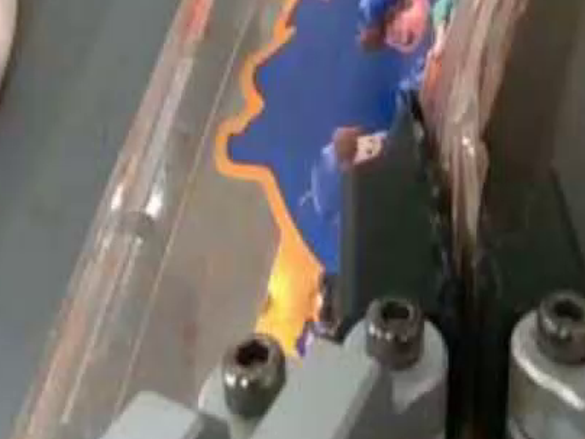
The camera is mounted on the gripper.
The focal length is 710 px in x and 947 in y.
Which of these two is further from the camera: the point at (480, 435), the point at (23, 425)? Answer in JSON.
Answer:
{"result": "point at (23, 425)"}
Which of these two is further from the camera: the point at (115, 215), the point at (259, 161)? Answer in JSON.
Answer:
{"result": "point at (115, 215)"}
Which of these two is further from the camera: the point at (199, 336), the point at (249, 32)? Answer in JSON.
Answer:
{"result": "point at (249, 32)"}
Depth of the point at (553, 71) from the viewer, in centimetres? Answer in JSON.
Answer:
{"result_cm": 13.2}
